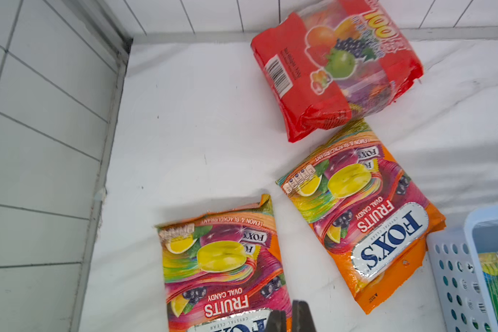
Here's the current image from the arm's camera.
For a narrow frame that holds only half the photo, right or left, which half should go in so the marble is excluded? Left.
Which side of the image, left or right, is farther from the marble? Left.
